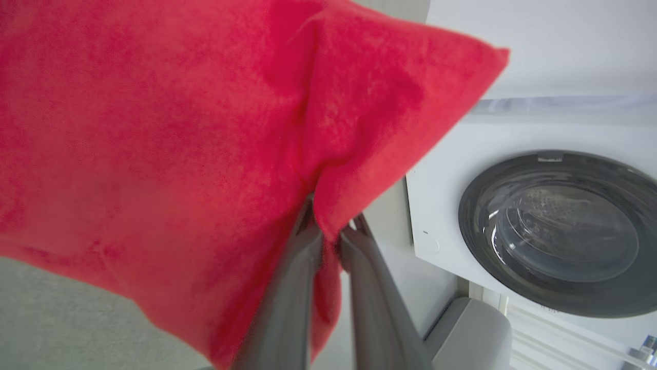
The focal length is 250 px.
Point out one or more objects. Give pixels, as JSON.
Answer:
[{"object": "garment", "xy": [154, 154]}]

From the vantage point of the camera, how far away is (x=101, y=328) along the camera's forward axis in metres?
0.14

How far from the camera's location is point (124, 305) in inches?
5.61

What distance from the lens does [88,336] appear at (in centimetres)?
13.5

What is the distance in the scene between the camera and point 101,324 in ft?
0.45

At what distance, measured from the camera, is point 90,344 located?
137 millimetres

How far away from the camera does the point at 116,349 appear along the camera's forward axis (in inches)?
5.81

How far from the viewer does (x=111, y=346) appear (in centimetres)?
14.5
